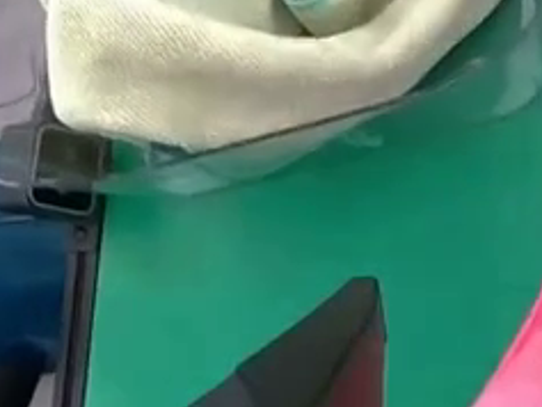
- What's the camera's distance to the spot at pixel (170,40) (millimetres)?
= 274
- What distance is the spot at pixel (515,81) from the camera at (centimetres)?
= 35
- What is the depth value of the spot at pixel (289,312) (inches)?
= 15
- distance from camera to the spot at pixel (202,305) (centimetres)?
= 41
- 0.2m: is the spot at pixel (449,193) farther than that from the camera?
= Yes
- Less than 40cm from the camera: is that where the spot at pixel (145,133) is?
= Yes
